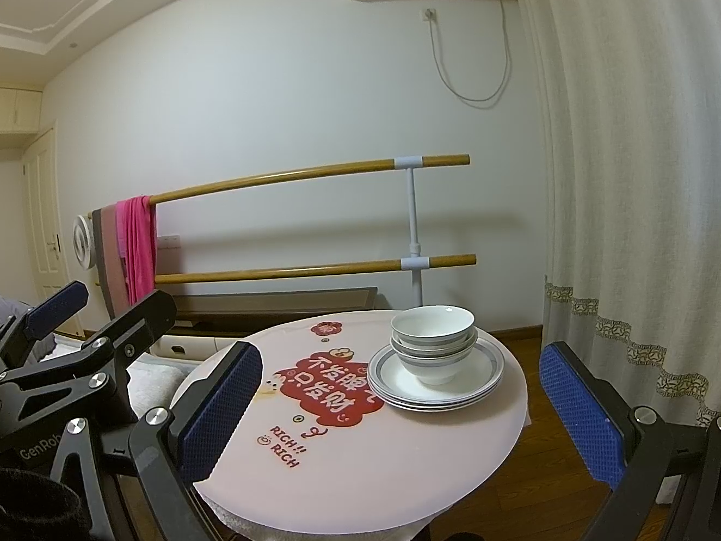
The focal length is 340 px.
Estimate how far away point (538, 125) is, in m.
1.559
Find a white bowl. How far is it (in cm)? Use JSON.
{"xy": [421, 325], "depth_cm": 46.3}
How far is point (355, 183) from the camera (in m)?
1.664
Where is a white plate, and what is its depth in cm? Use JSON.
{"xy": [388, 376], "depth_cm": 45.2}
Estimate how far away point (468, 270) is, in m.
1.748
